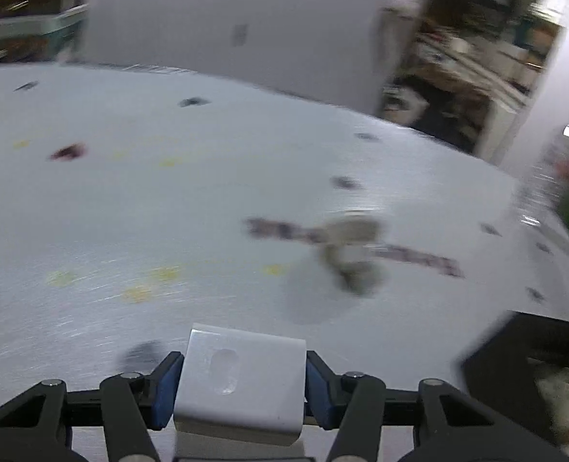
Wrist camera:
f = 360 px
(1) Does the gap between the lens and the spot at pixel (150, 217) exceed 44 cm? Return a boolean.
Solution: False
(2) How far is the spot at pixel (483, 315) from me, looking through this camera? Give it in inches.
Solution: About 12.1 in from the camera.
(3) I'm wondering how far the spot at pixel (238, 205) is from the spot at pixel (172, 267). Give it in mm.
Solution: Close to 93 mm.
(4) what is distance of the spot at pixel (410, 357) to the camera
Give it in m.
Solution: 0.243 m or so.
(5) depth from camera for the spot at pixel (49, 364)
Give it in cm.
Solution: The depth is 15.7 cm.
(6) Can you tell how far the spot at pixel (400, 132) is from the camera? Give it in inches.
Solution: The spot at pixel (400, 132) sits about 23.7 in away.
